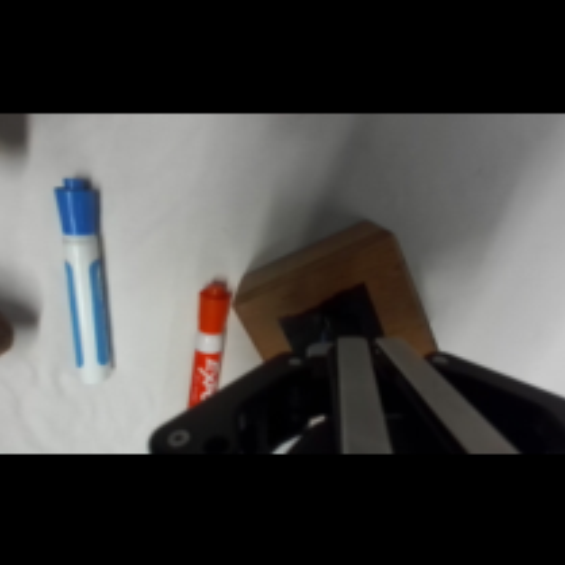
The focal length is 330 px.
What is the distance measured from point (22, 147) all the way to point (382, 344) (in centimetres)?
20.3

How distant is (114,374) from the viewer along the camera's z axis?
212mm

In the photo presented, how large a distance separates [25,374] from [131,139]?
16.8 centimetres

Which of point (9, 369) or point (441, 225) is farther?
point (9, 369)

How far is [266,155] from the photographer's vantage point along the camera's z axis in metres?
0.174

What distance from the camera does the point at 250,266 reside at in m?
0.191

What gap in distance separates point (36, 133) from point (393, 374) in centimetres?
20.5

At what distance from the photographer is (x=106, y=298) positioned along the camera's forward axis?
196mm

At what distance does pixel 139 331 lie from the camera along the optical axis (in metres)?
0.203

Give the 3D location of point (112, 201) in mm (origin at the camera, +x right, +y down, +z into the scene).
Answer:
(-94, -45, 180)

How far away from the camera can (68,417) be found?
22.3cm

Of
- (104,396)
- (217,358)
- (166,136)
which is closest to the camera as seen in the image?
(166,136)

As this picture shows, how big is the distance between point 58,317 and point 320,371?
0.575ft

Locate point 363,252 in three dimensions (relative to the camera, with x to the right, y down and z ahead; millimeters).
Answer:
(36, -13, 148)

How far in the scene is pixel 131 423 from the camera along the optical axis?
0.224 metres

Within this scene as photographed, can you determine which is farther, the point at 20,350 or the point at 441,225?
the point at 20,350

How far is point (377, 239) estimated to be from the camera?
14.9 cm

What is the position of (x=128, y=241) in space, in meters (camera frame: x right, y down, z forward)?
(-0.088, -0.023, 0.187)

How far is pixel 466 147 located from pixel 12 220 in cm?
25.1

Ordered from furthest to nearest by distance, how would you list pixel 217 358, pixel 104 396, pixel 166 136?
pixel 104 396
pixel 217 358
pixel 166 136

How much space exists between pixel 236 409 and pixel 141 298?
0.434ft

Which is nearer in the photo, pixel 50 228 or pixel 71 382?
pixel 50 228

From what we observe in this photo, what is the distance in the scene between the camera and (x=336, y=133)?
0.171m
